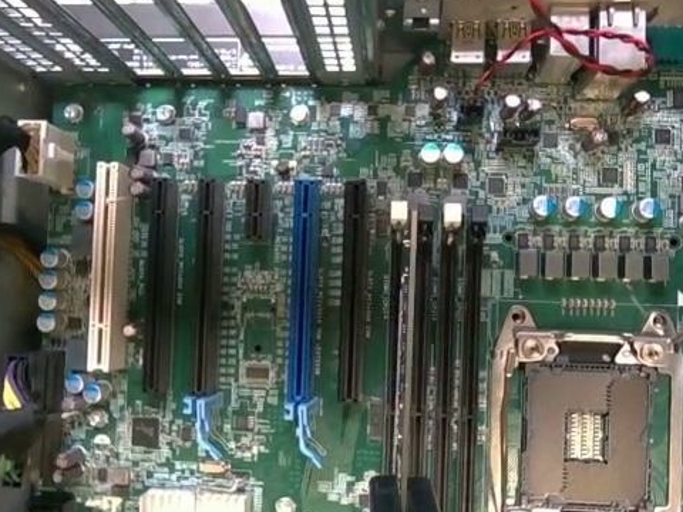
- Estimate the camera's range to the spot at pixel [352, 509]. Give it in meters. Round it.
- 0.23 m
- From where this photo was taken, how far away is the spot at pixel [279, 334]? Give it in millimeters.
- 236 mm
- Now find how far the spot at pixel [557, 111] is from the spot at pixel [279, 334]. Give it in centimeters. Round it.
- 15 cm
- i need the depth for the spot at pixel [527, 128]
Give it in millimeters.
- 226 mm
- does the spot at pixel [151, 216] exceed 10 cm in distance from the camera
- Yep
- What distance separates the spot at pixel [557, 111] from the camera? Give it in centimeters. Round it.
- 23 cm
